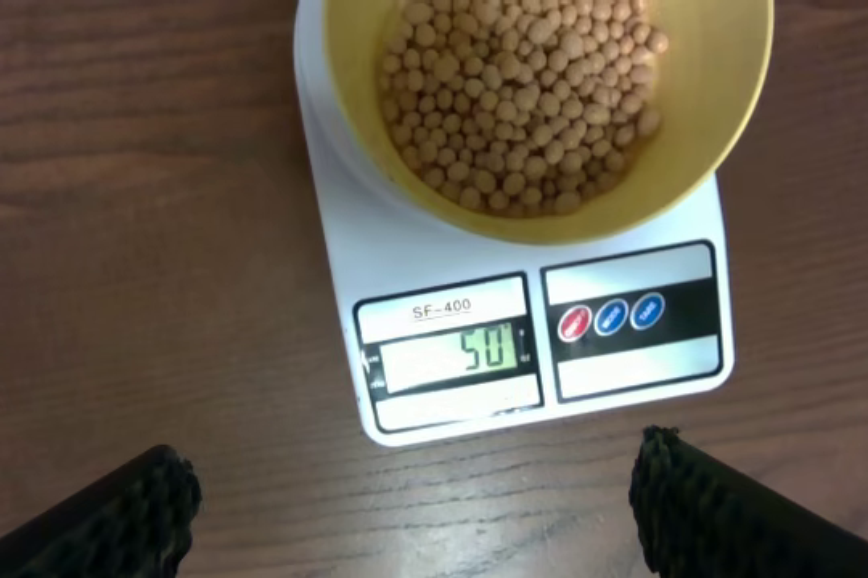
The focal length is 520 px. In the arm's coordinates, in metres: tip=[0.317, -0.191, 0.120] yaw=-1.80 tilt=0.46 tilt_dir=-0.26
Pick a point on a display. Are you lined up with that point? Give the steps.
Display: at (460, 354)
Going straight down, the gripper lands at: (405, 377)
Gap right in the image ~ 0.021 m
Gap up in the image ~ 0.010 m
Image right, in the arm's axes = (cos(yaw), sin(yaw)) = (cos(-1.80), sin(-1.80)) = (-0.227, -0.974)
Image up, in the arm's axes = (-sin(yaw), cos(yaw)) = (0.974, -0.227)
Move = gap right * image right + gap up * image up = 0.021 * (-0.227, -0.974) + 0.010 * (0.974, -0.227) = (0.005, -0.023) m
Target = tip + move = (0.317, -0.191) + (0.005, -0.023) = (0.322, -0.214) m
Length of the move = sqrt(0.005**2 + (-0.023)**2) = 0.024 m
Lined up (within 0.02 m)? 0.024 >= 0.02, so no
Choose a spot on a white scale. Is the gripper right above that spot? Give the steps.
White scale: at (507, 334)
Going straight down, the gripper lands at: (405, 377)
Gap right in the image ~ 0.039 m
Gap up in the image ~ 0.017 m
Image right, in the arm's axes = (cos(yaw), sin(yaw)) = (cos(-1.80), sin(-1.80)) = (-0.227, -0.974)
Image up, in the arm's axes = (-sin(yaw), cos(yaw)) = (0.974, -0.227)
Move = gap right * image right + gap up * image up = 0.039 * (-0.227, -0.974) + 0.017 * (0.974, -0.227) = (0.008, -0.042) m
Target = tip + move = (0.317, -0.191) + (0.008, -0.042) = (0.325, -0.233) m
Length of the move = sqrt(0.008**2 + (-0.042)**2) = 0.043 m
Lined up (within 0.02 m)? 0.043 >= 0.02, so no
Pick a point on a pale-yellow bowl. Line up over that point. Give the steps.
Pale-yellow bowl: at (714, 63)
Going straight down, the gripper lands at: (405, 377)
Gap right in the image ~ 0.089 m
Gap up in the image ~ 0.102 m
Image right, in the arm's axes = (cos(yaw), sin(yaw)) = (cos(-1.80), sin(-1.80)) = (-0.227, -0.974)
Image up, in the arm's axes = (-sin(yaw), cos(yaw)) = (0.974, -0.227)
Move = gap right * image right + gap up * image up = 0.089 * (-0.227, -0.974) + 0.102 * (0.974, -0.227) = (0.079, -0.110) m
Target = tip + move = (0.317, -0.191) + (0.079, -0.110) = (0.396, -0.301) m
Length of the move = sqrt(0.079**2 + (-0.110)**2) = 0.135 m
Already lined up (within 0.02 m)? 0.135 >= 0.02, so no
